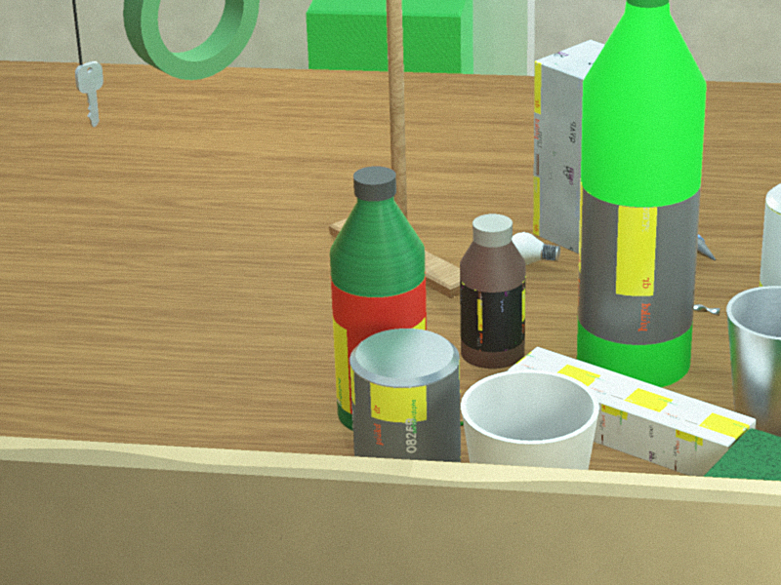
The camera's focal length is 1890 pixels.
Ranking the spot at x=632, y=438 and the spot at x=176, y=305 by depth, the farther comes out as the spot at x=176, y=305.
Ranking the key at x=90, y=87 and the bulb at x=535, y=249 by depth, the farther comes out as the bulb.
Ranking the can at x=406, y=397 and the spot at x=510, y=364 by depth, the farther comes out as the spot at x=510, y=364.
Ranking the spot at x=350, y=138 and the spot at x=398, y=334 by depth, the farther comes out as the spot at x=350, y=138.
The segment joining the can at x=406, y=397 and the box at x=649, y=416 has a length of 0.19 m.
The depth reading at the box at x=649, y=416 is 1.33 m.
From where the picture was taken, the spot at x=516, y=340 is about 1.46 m away.
